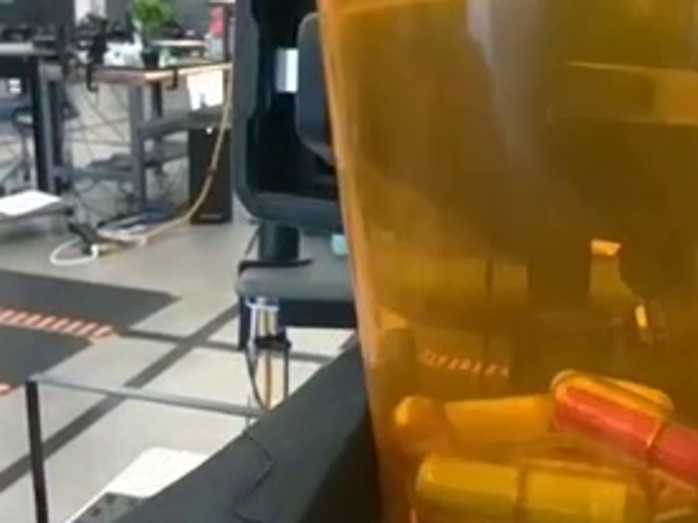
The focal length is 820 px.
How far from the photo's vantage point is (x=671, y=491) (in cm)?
7.0

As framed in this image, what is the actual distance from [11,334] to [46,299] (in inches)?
13.56

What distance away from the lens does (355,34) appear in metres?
0.07

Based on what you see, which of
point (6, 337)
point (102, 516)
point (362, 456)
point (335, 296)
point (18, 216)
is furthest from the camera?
point (18, 216)

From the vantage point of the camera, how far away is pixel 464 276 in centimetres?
7.0

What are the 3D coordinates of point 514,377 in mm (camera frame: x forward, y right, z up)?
(71, 15, -10)

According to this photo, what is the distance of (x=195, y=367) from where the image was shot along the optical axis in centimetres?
298.5

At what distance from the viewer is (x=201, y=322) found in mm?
3341

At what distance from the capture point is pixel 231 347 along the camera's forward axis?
3.13 metres

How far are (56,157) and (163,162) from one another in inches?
21.00

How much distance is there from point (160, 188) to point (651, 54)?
4.81 metres

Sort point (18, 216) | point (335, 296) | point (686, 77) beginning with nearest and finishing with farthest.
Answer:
point (686, 77)
point (335, 296)
point (18, 216)

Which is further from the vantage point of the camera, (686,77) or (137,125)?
(137,125)

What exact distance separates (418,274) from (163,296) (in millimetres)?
3608

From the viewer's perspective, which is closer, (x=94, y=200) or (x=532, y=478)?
(x=532, y=478)

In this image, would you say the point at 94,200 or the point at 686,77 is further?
the point at 94,200

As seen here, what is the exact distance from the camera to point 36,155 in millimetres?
4576

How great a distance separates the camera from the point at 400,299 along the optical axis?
7.5 centimetres

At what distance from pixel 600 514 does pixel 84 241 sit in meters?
4.28

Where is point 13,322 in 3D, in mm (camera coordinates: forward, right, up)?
(3332, -1249, -225)

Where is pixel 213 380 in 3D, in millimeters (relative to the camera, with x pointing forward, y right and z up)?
(2881, -441, -398)

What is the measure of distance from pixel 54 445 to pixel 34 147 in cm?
251.3

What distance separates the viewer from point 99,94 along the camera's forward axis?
4.75 m
